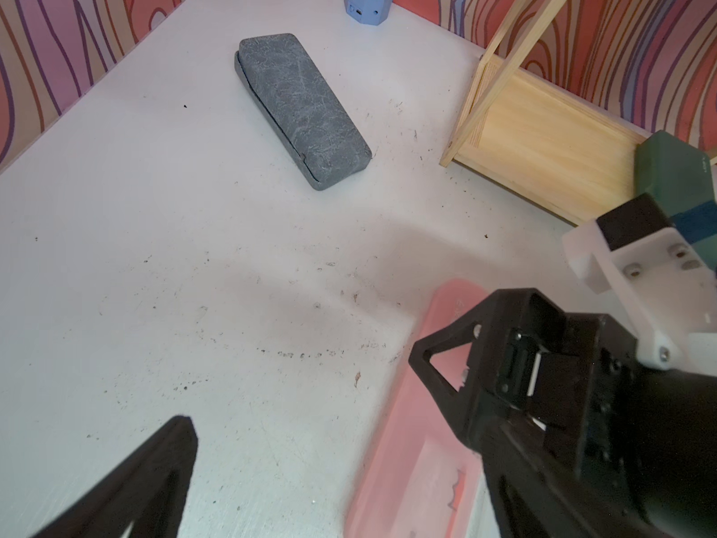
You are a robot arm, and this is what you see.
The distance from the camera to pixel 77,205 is 23.1 centimeters.
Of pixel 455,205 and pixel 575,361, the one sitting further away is pixel 455,205.
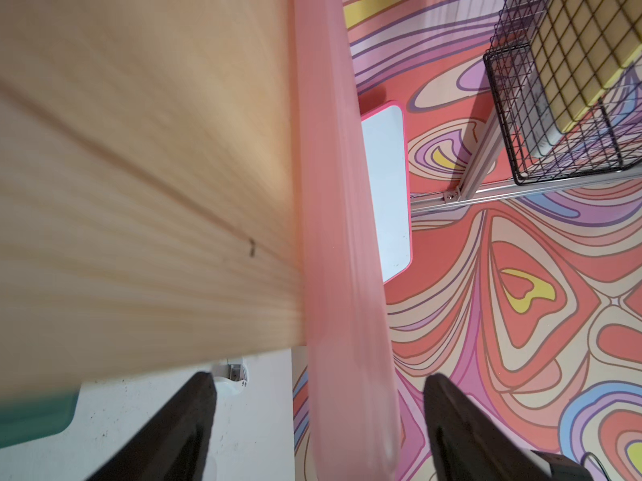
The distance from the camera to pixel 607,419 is 49.6 centimeters.
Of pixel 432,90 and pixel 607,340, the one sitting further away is pixel 607,340.
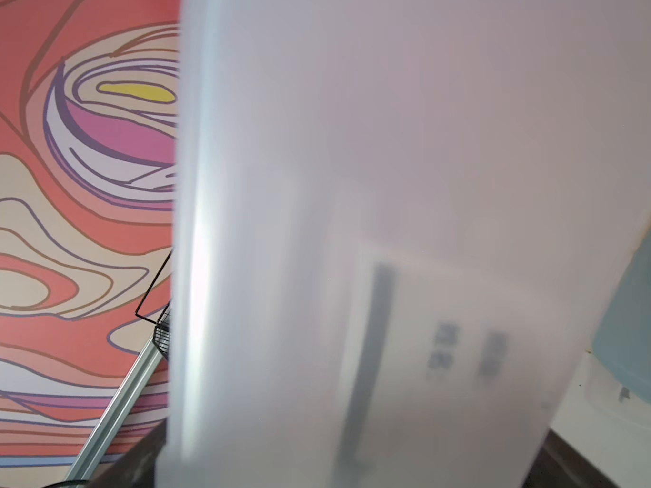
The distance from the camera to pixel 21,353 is 50.7 centimeters.
